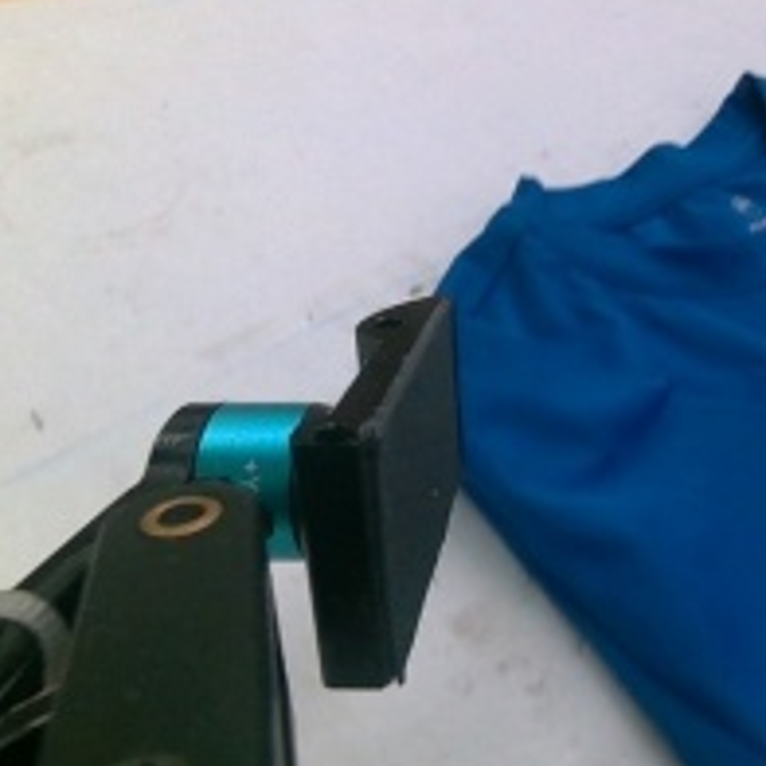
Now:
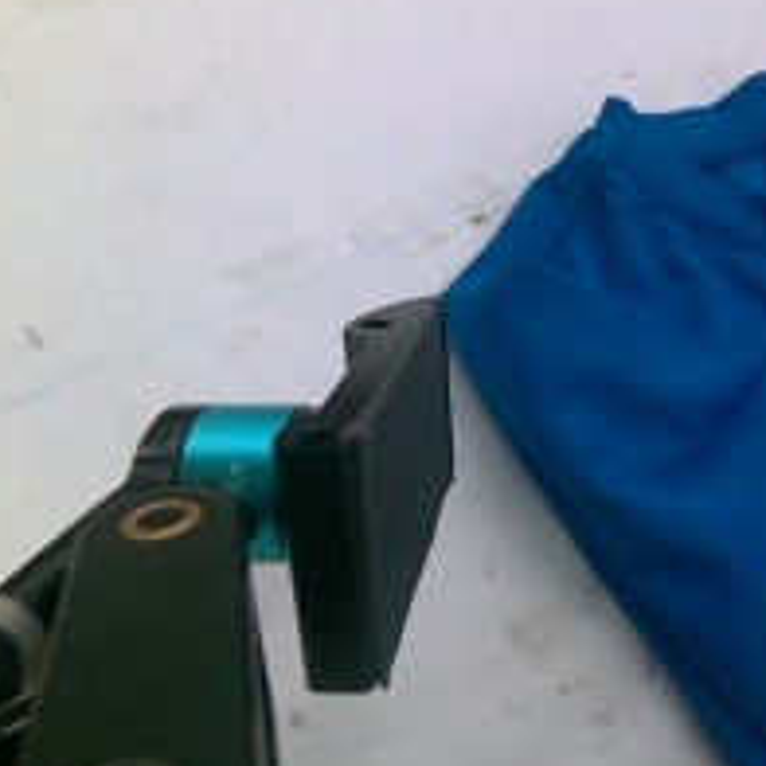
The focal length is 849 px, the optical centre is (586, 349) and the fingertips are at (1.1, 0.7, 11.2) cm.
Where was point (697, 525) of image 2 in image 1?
[608, 519]
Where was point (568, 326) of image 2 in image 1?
[495, 367]
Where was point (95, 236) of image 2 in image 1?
[86, 333]
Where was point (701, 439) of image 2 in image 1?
[614, 451]
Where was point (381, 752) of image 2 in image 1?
[346, 728]
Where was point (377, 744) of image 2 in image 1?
[343, 722]
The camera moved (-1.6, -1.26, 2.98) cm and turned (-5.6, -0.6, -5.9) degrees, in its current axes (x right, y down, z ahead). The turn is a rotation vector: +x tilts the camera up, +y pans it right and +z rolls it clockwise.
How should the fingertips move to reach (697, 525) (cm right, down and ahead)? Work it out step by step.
Match in image 1: (608, 519)
Lens distortion: small
Corrected for the turn = (608, 519) rotated by (5.6, 0.6, 5.9) degrees = (603, 436)
Disparity in x = 603 - 697 = -94 px
Pixels from centre = 603 - 586 = 17 px
Depth = (focal length * move right - pixels from centre * move ahead) / disparity = (849 * (-1.6) - 17 * 2.98) / (-94) = (-1358.4 - 50.66) / (-94) = -1409.06 / (-94) = 15.0 cm
Right of the camera = (x - centre x) * depth / focal length = (697 - 586) * 15.0 / 849 = 2.0 cm
Down from the camera = (y - centre y) * depth / focal length = (525 - 349) * 15.0 / 849 = 3.1 cm
From the fingertips = (right, down, depth) - fingertips = (2.0, 3.1, 15.0) - (1.1, 0.7, 11.2) = (0.9, 2.4, 3.8) cm
Between the fingers? no
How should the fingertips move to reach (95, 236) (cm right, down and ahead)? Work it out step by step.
Match in image 1: (86, 333)
Lens distortion: small
Corrected for the turn = (86, 333) rotated by (5.6, 0.6, 5.9) degrees = (102, 199)
Disparity in y = 199 - 236 = -37 px
Pixels from centre = 199 - 349 = -150 px
Depth = (focal length * move down - pixels from centre * move ahead) / disparity = (849 * (-1.26) - (-150) * 2.98) / (-37) = (-1069.74 - (-447)) / (-37) = -622.74 / (-37) = 16.8 cm
Right of the camera = (x - centre x) * depth / focal length = (95 - 586) * 16.8 / 849 = -9.7 cm
Down from the camera = (y - centre y) * depth / focal length = (236 - 349) * 16.8 / 849 = -2.2 cm
From the fingertips = (right, down, depth) - fingertips = (-9.7, -2.2, 16.8) - (1.1, 0.7, 11.2) = (-10.8, -2.9, 5.6) cm
Between the fingers? no
